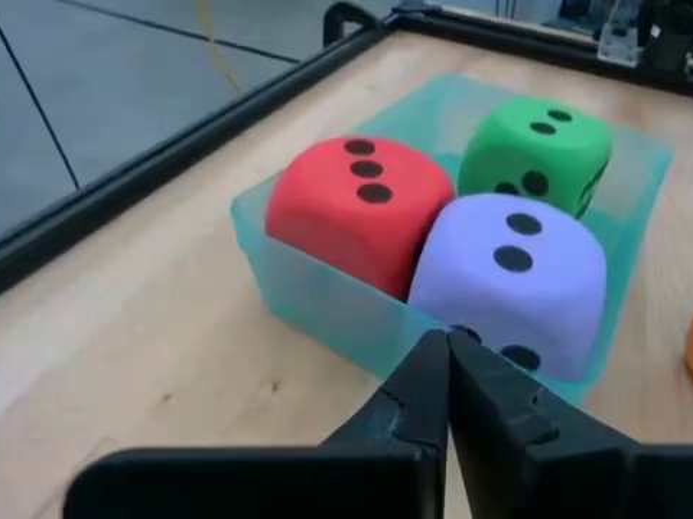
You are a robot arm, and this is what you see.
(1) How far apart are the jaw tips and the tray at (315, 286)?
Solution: 124 millimetres.
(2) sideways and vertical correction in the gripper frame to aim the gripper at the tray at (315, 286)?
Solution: Left by 52 millimetres, down by 30 millimetres.
